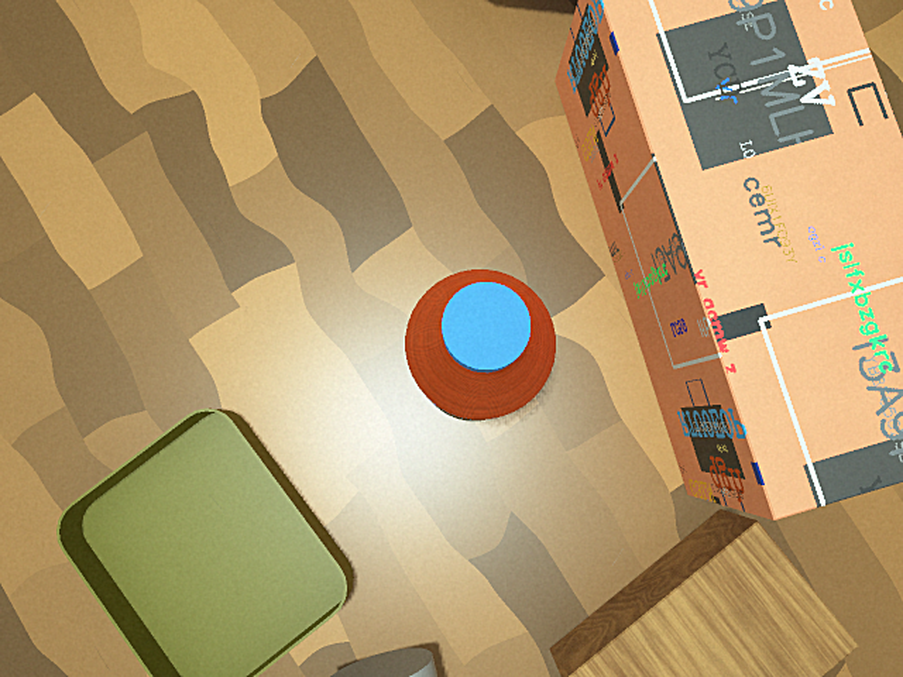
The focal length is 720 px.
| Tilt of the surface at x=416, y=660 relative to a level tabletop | 90° |
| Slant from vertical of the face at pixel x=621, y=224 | 0° |
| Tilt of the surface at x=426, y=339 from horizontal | 62° |
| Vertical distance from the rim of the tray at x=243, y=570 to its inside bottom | 23 millimetres |
